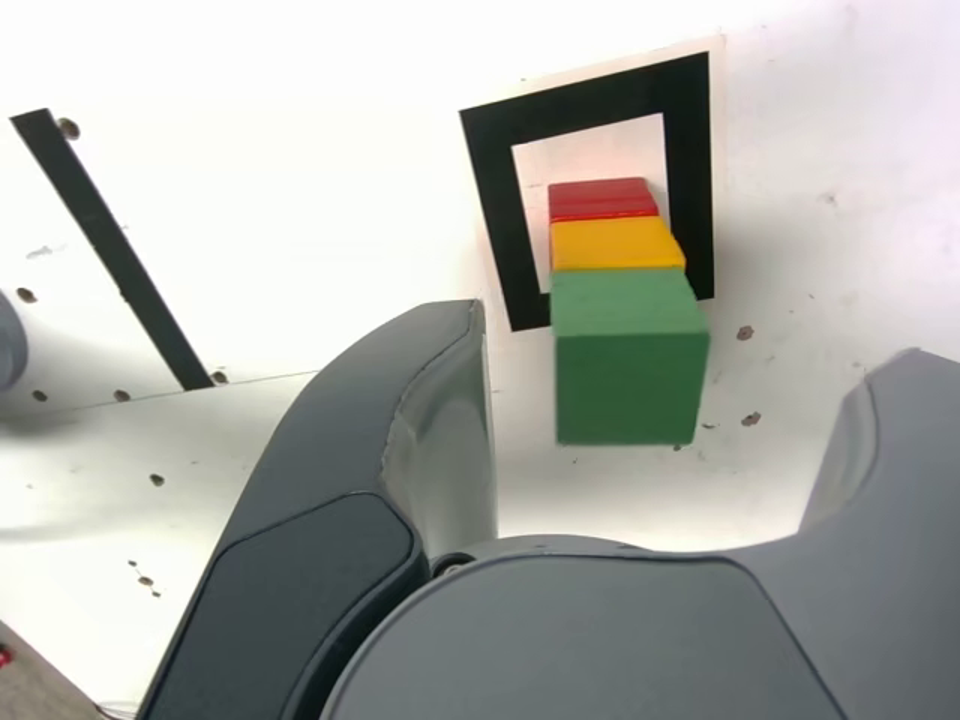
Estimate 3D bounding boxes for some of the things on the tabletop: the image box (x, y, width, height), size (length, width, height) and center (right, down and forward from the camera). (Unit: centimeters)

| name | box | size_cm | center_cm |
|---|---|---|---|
| red cube | [548, 177, 110, 45] | [4.0, 0.4, 4.0] | [4.7, -6.5, 23.2] |

